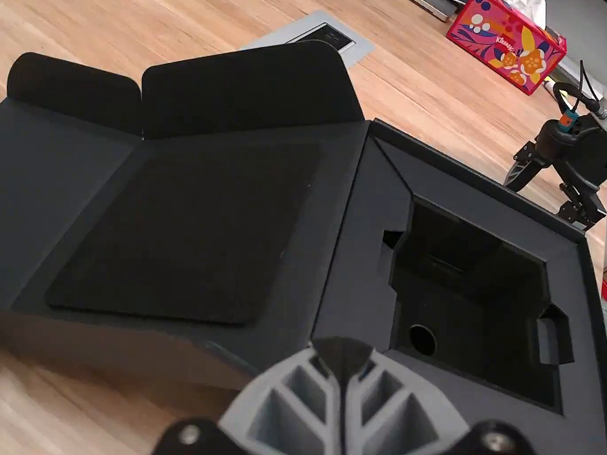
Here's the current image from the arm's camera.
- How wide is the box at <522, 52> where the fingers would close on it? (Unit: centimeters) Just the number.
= 11.8
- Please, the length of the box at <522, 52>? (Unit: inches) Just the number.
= 8.9
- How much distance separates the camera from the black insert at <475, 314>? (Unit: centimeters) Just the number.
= 37.0
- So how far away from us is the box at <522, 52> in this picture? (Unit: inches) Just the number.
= 33.7
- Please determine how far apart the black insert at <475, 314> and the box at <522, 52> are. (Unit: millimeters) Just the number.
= 706
